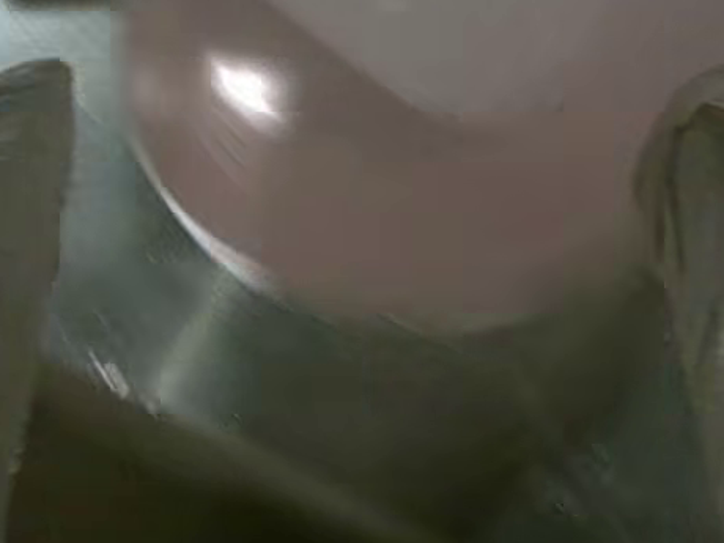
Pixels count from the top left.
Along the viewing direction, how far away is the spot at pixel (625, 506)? 349mm
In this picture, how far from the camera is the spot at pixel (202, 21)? 205mm
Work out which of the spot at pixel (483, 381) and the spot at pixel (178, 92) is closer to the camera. The spot at pixel (178, 92)
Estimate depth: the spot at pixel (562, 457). 332mm
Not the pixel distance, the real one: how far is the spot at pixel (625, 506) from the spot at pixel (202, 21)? 226mm
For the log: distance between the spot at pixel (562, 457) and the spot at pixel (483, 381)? 42mm
